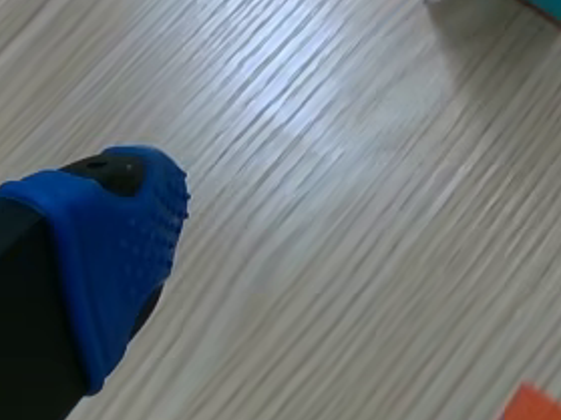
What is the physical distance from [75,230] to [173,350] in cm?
10.6

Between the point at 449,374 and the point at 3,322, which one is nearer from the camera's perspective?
the point at 3,322

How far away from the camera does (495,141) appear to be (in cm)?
19.8

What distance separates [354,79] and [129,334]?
4.51 inches

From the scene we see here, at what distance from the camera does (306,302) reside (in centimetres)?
19.6

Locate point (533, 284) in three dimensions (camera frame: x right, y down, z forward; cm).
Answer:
(6.2, 1.8, 18.9)

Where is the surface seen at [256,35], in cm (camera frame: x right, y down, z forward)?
(-0.6, -4.8, 21.5)

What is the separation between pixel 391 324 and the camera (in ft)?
0.628

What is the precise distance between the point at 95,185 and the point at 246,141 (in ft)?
0.352

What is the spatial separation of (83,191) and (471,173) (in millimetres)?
122

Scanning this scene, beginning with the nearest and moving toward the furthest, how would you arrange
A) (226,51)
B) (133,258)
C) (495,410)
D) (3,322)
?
(3,322) < (133,258) < (495,410) < (226,51)

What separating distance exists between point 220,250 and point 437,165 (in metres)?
0.059

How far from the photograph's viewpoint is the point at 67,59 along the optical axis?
22.1 centimetres

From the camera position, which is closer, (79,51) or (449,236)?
(449,236)

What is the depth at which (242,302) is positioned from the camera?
0.650ft

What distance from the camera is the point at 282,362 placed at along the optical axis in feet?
0.635

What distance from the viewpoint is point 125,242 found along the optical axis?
10.7 cm

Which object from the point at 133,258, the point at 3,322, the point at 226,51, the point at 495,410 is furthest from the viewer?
the point at 226,51

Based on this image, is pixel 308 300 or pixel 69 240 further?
pixel 308 300

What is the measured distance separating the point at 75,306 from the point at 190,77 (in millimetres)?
123

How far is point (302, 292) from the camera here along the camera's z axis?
197 mm

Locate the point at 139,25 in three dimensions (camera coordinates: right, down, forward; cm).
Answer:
(-3.8, -5.1, 22.0)

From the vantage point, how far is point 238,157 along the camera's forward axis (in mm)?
207
